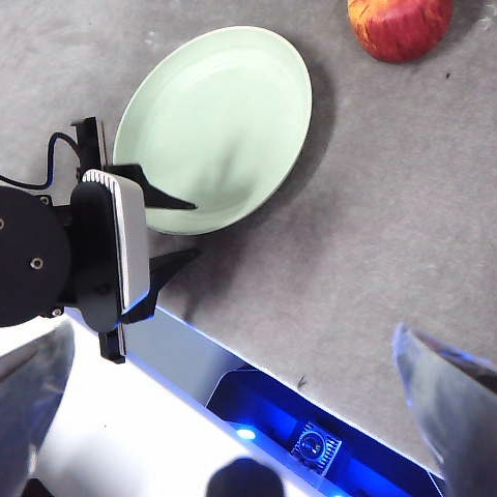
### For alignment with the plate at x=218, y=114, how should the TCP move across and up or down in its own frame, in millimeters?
Move the gripper 17 mm left and 30 mm up.

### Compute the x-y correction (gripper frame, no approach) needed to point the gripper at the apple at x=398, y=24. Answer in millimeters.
In gripper coordinates, pointing the fingers straight at the apple at x=398, y=24 calls for a shift of 109 mm right and 98 mm up.

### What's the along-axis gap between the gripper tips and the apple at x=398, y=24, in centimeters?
23.5 cm or so.

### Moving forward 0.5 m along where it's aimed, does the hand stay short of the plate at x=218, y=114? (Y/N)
N

